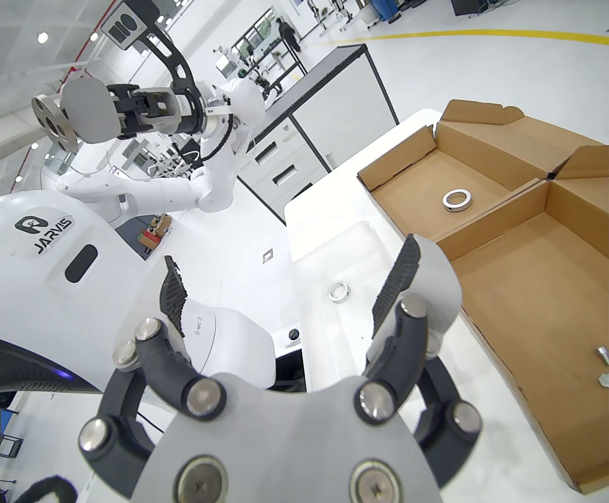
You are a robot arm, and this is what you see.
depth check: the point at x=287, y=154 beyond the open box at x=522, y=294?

yes

